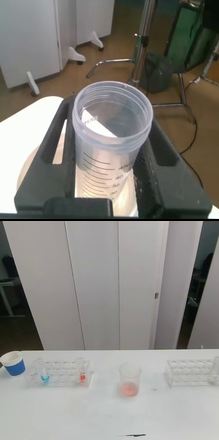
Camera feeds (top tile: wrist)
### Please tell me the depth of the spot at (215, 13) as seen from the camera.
~46in

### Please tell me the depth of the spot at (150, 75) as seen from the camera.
~54in

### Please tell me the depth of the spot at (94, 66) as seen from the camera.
~59in

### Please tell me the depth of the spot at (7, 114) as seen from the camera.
~46in

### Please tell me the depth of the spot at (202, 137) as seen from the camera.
~48in

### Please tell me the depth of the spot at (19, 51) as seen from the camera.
~45in

